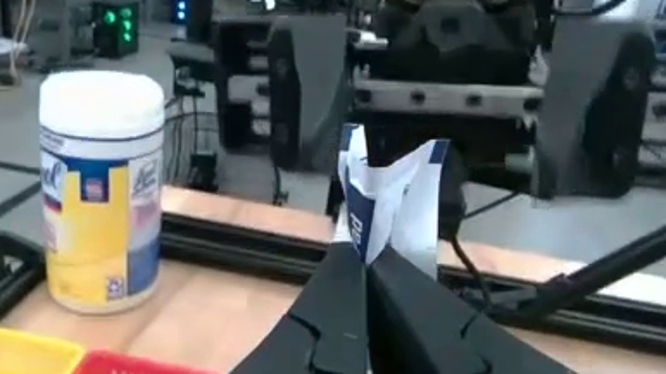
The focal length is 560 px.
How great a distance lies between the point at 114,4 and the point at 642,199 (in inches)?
156.94

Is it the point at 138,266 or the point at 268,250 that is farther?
the point at 268,250

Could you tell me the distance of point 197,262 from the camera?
0.623 metres

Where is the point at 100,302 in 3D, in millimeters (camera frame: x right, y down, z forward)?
(-216, 107, 511)

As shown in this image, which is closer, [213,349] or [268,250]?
[213,349]

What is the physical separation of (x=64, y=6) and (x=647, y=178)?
14.875ft

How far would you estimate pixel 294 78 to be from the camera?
0.199 m

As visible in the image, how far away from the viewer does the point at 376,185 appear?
0.357 feet

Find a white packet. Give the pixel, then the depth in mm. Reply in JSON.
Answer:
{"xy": [385, 202], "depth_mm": 105}

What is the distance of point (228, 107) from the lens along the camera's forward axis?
228 mm

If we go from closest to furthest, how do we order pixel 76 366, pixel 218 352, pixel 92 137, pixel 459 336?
1. pixel 459 336
2. pixel 76 366
3. pixel 92 137
4. pixel 218 352

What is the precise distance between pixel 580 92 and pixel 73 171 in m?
0.406

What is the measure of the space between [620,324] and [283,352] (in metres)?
0.641

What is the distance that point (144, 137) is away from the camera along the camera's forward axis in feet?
1.550

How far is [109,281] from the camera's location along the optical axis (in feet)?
1.658

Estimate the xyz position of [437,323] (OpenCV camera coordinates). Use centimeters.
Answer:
(1.3, 1.7, 7.3)

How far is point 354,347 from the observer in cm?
6.7

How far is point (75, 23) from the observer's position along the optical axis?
13.725 feet
